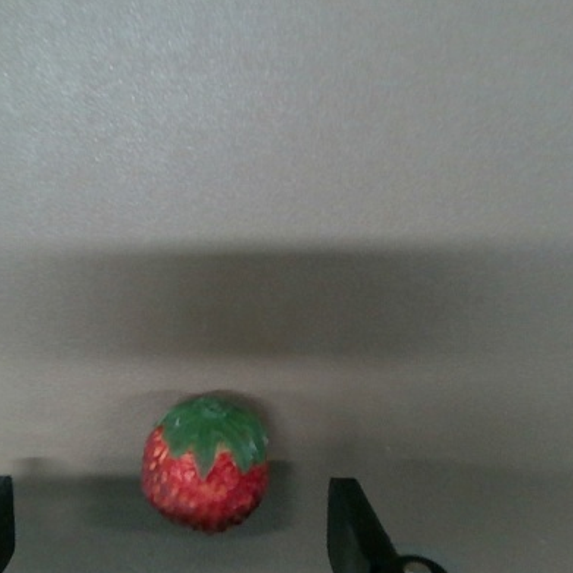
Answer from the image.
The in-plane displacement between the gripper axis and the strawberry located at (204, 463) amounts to 0.4 inches to the right and 0.7 inches up.
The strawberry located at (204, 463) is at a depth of 5.5 inches.
